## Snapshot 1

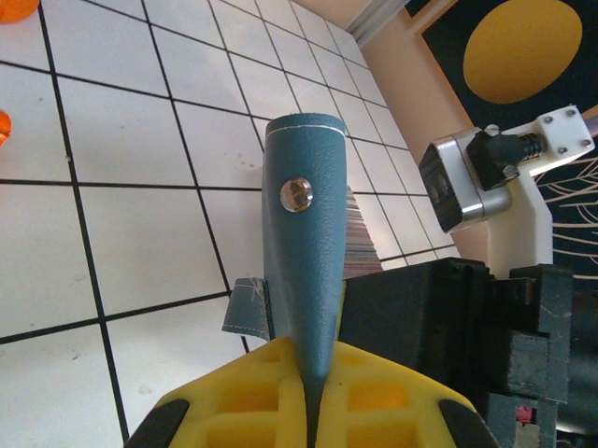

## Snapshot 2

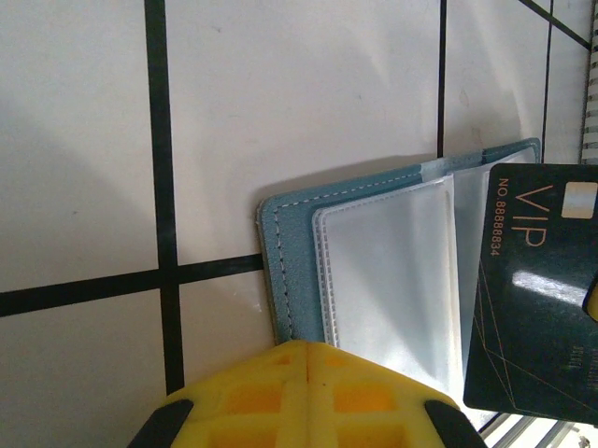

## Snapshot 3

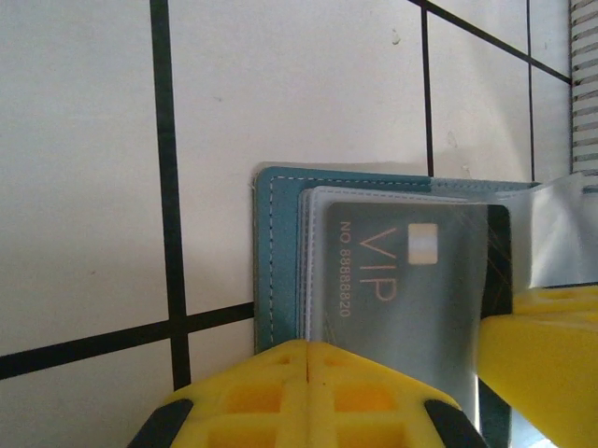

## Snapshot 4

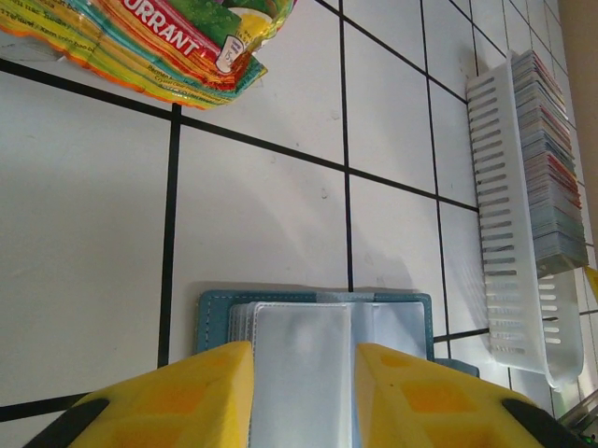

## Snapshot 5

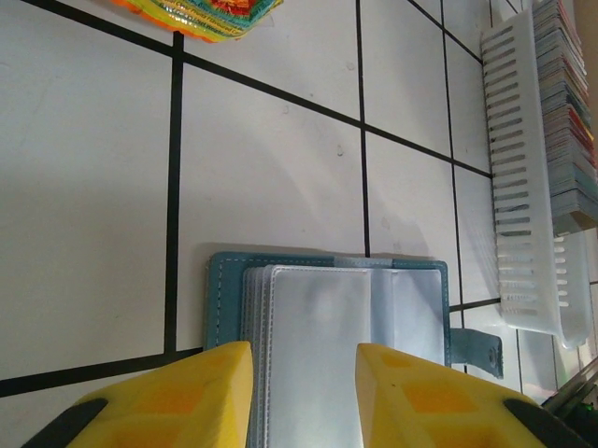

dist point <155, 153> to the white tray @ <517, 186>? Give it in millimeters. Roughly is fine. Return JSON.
{"answer_mm": 267}
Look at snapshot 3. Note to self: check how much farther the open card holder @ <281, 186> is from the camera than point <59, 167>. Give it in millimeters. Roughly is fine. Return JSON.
{"answer_mm": 26}
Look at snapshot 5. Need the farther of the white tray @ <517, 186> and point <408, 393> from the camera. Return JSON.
{"answer": "white tray @ <517, 186>"}
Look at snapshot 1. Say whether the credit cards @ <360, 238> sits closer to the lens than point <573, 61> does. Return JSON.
{"answer": true}
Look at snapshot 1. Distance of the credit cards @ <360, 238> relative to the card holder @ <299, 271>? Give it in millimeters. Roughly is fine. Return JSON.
{"answer_mm": 299}
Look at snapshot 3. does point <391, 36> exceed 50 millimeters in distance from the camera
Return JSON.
{"answer": true}
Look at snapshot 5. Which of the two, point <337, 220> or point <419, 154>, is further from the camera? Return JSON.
{"answer": "point <419, 154>"}
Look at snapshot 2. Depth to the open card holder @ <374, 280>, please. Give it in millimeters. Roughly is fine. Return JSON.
{"answer_mm": 104}
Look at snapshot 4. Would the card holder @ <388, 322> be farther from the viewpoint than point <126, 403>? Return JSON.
{"answer": true}
